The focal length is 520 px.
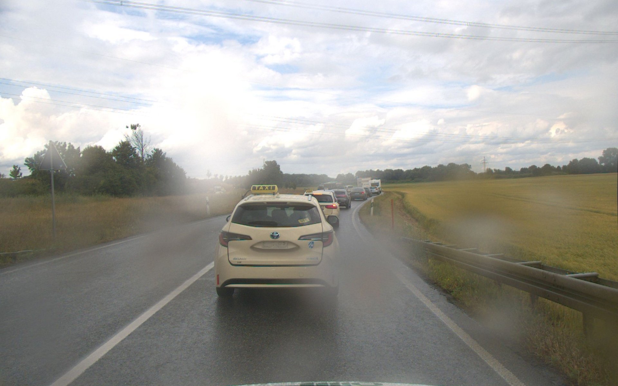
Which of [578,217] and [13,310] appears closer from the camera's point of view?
[13,310]

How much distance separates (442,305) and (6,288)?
6784 mm

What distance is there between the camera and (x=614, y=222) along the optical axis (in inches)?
1049

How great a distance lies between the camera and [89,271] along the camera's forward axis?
976 centimetres

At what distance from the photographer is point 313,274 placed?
6473 millimetres

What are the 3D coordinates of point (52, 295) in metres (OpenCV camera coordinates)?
(-3.86, 1.49, 7.67)

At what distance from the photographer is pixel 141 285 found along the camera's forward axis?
27.7ft

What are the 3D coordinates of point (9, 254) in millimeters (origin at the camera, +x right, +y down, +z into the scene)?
(-7837, 1576, 13367)

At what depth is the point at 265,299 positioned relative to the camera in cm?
682

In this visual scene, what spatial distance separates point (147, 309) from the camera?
6634mm

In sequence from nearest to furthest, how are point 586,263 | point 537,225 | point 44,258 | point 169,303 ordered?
point 169,303 → point 44,258 → point 586,263 → point 537,225

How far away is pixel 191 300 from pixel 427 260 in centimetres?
510

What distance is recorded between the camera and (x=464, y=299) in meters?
7.13

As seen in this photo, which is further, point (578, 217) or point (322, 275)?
point (578, 217)

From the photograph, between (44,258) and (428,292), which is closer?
(428,292)

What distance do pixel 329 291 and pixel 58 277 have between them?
5451 mm

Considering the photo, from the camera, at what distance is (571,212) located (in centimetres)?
3602

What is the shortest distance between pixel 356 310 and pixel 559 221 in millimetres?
25197

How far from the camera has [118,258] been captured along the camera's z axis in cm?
1209

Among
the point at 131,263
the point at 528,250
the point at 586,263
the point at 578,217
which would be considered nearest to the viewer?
the point at 131,263

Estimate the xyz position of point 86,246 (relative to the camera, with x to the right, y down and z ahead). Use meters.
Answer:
(-6.28, 1.48, 14.34)

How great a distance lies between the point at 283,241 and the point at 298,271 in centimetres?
40

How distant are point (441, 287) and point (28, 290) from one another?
6.41 meters
